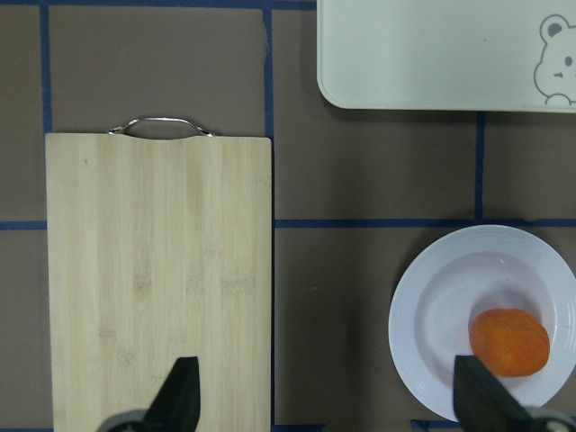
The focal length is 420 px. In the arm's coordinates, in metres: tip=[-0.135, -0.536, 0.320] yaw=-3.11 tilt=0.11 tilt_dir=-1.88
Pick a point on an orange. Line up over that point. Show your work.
Orange: at (508, 339)
Going straight down, the gripper lands at: (291, 266)
Error right in the picture: about 0.231 m
Error up in the picture: about -0.078 m
Picture right, in the arm's axes = (cos(yaw), sin(yaw)) = (cos(-3.11), sin(-3.11)) = (-1.000, -0.032)
Picture up, in the arm's axes = (-sin(yaw), cos(yaw)) = (0.032, -1.000)
Move = error right * picture right + error up * picture up = 0.231 * (-1.000, -0.032) + (-0.078) * (0.032, -1.000) = (-0.233, 0.071) m
Goal = tip + move = (-0.135, -0.536) + (-0.233, 0.071) = (-0.368, -0.465) m
Distance to move = sqrt((-0.233)^2 + 0.071^2) = 0.244 m
Lined up before the move (within 0.02 m)? 0.244 >= 0.02, so no
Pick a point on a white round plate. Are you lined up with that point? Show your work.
White round plate: at (482, 267)
Going straight down, the gripper lands at: (291, 266)
Error right in the picture: about 0.213 m
Error up in the picture: about -0.004 m
Picture right, in the arm's axes = (cos(yaw), sin(yaw)) = (cos(-3.11), sin(-3.11)) = (-1.000, -0.032)
Picture up, in the arm's axes = (-sin(yaw), cos(yaw)) = (0.032, -1.000)
Move = error right * picture right + error up * picture up = 0.213 * (-1.000, -0.032) + (-0.004) * (0.032, -1.000) = (-0.213, -0.003) m
Goal = tip + move = (-0.135, -0.536) + (-0.213, -0.003) = (-0.348, -0.539) m
Distance to move = sqrt((-0.213)^2 + (-0.003)^2) = 0.213 m
Lined up (within 0.02 m)? 0.213 >= 0.02, so no
